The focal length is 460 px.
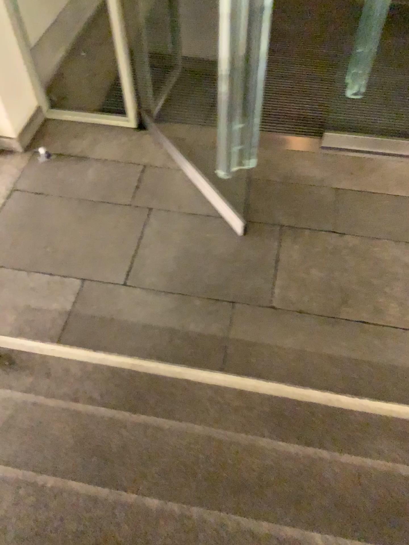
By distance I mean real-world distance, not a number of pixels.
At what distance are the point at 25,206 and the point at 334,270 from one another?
1.83 m

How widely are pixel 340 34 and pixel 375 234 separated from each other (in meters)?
2.23

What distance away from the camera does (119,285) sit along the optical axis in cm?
238

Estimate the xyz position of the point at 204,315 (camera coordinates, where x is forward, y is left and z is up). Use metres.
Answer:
(2.26, 0.00, -0.24)

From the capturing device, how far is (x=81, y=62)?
3676 mm

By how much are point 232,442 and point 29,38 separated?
289cm

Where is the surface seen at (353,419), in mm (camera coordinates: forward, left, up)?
(1808, -596, -606)

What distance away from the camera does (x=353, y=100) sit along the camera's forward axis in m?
3.24

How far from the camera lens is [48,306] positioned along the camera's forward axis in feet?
7.53

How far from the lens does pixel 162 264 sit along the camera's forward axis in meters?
2.45

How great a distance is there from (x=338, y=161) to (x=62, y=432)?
2274 millimetres

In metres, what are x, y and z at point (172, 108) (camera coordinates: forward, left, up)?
(3.28, 0.22, 1.14)

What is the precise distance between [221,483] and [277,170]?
1955 millimetres

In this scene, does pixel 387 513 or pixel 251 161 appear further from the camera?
pixel 251 161

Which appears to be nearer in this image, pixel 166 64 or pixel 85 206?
pixel 85 206

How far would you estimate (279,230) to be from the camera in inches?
102

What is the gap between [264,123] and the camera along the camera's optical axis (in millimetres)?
3150

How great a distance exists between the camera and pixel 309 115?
322 cm

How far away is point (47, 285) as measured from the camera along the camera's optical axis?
238 cm

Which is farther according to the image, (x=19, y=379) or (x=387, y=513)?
(x=19, y=379)

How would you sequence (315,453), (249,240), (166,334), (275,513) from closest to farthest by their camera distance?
(275,513) → (315,453) → (166,334) → (249,240)

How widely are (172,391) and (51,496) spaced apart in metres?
0.64

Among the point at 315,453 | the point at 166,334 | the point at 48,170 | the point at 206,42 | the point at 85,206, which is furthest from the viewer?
the point at 206,42
